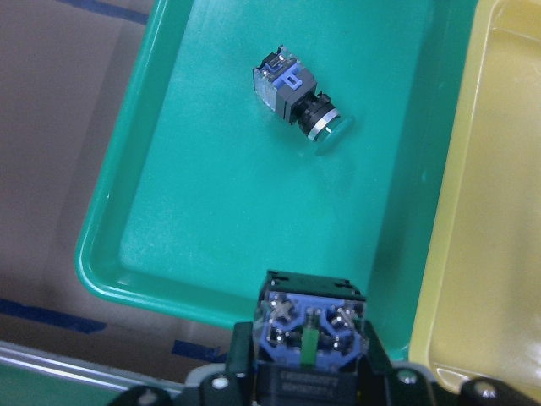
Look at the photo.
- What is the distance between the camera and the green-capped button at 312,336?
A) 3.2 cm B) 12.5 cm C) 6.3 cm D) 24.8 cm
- B
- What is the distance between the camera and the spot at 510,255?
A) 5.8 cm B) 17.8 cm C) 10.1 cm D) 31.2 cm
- D
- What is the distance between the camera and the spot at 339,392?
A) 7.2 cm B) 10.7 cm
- B
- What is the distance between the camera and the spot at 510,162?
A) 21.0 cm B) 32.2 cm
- B
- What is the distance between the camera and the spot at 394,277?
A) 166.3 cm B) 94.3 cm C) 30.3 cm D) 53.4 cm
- C
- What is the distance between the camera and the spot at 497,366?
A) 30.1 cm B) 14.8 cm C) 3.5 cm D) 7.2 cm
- A
